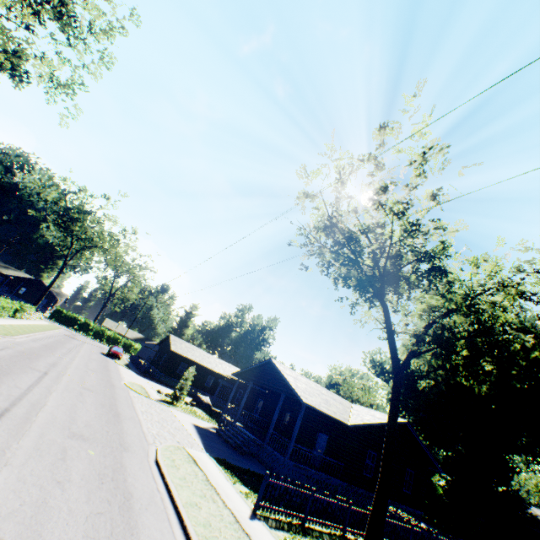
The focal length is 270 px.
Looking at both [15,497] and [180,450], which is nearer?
[15,497]

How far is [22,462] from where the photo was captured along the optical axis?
21.4 ft

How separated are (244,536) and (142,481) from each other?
3451 millimetres

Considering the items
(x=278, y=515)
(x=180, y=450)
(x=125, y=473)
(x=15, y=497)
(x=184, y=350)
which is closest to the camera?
(x=15, y=497)

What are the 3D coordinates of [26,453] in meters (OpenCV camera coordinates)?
(-6.27, 4.73, 6.95)

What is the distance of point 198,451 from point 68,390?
747 cm

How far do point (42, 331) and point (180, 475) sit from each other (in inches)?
1277

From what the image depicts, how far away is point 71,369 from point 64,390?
6.83m

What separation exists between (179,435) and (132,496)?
8.55 metres

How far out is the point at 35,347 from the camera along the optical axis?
831 inches

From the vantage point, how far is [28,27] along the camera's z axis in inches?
553

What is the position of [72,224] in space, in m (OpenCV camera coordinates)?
(-32.72, -7.47, 44.66)

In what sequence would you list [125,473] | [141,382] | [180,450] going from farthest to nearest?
1. [141,382]
2. [180,450]
3. [125,473]

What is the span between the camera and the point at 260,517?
9430 mm

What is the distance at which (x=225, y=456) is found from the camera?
15.8 m

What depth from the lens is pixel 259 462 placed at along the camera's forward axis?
1800cm

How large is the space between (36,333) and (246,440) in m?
24.5

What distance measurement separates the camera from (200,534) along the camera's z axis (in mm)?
6820

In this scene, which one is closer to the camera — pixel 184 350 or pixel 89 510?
pixel 89 510

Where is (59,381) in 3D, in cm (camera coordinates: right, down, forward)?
(-1153, 612, 1479)

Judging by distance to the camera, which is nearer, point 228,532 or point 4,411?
point 228,532

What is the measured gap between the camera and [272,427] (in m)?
19.0

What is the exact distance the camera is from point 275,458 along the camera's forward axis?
17.2m
